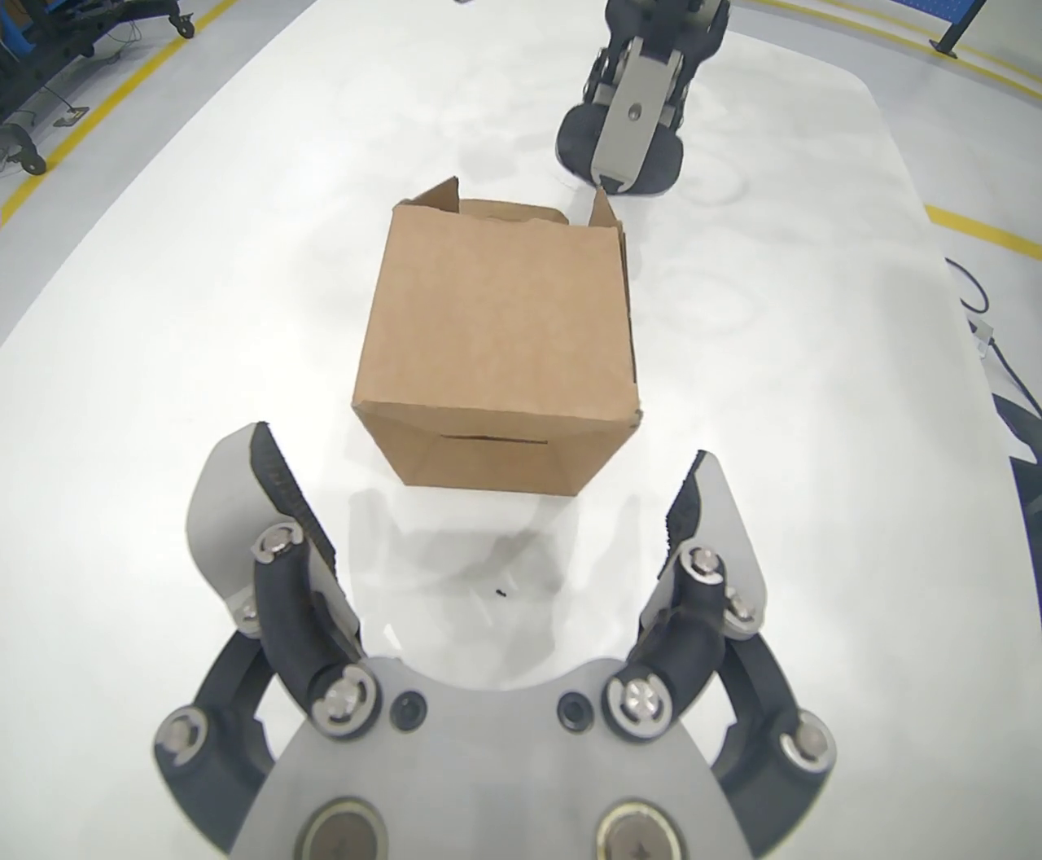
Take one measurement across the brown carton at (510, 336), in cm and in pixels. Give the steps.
Real span ~ 8.1 cm
Endpoints: (368, 327), (632, 345)
Apparent span = sqrt((632 - 368)**2 + (345 - 327)**2) = 265 px
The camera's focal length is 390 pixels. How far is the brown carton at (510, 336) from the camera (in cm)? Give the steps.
Depth = focal length * real span / apparent span = 390 * 8.1 / 265 = 11.9 cm
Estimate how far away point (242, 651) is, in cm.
7.8
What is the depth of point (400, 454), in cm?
14.2
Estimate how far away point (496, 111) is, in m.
0.30
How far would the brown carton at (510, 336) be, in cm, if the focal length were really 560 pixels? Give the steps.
Depth = focal length * real span / apparent span = 560 * 8.1 / 265 = 17.1 cm
